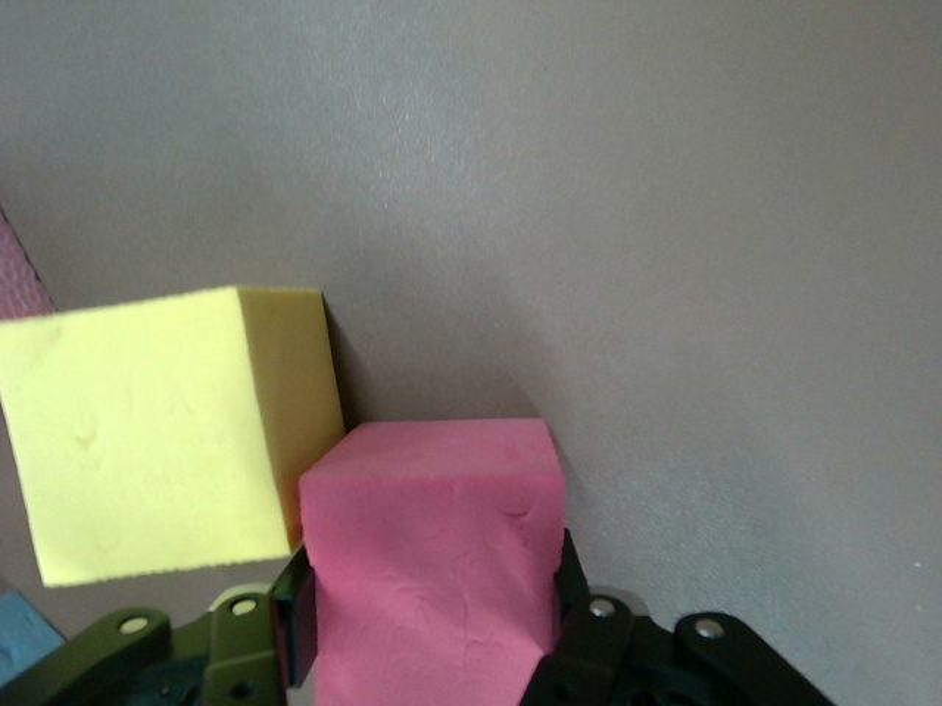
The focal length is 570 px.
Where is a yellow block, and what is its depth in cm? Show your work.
Location: (168, 419)
Edges: (154, 300), (196, 566)
Apparent size = sqrt((196 - 154)^2 + (566 - 300)^2) = 269 px
Real size ≈ 6.1 cm
Distance = focal length * real size / apparent size = 570 * 6.1 / 269 = 12.9 cm
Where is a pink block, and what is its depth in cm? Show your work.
Location: (433, 518)
Edges: (312, 562), (558, 562)
Apparent size = 558 - 312 = 246 px
Real size ≈ 5.5 cm
Distance = focal length * real size / apparent size = 570 * 5.5 / 246 = 12.7 cm
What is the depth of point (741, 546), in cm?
18.5
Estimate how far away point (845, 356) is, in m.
0.177
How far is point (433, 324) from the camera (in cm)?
18.2
